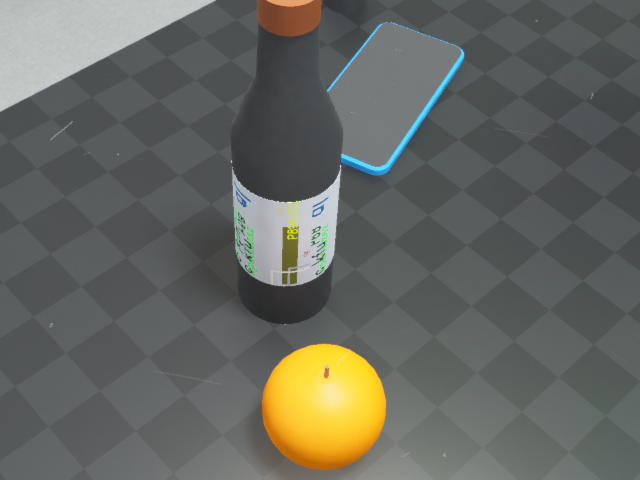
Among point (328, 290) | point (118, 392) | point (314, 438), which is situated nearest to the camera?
point (314, 438)

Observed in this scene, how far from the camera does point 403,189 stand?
2.240 ft

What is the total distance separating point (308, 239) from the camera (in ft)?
1.797

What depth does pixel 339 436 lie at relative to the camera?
50.6 cm

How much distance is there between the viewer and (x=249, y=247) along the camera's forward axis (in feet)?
1.840

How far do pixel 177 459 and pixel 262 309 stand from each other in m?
0.106

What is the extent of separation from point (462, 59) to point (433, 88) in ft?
0.150

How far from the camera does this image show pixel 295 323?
609mm

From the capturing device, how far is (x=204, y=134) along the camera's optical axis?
2.327 ft

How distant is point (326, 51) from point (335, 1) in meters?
0.052

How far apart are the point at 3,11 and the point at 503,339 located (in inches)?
75.83

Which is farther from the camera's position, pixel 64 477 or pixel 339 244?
pixel 339 244

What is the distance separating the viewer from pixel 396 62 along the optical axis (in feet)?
2.476

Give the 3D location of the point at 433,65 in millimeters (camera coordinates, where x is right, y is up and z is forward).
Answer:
(88, 135, 754)

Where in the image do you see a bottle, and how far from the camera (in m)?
(286, 169), 0.500 m

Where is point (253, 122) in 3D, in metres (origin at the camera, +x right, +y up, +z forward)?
(-0.034, 0.059, 0.494)

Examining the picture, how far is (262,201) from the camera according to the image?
1.712 ft

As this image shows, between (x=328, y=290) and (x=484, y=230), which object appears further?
(x=484, y=230)
